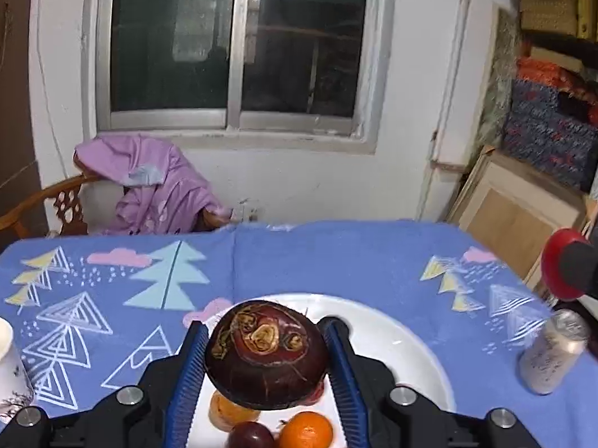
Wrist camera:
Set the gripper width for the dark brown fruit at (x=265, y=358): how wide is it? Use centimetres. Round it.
4
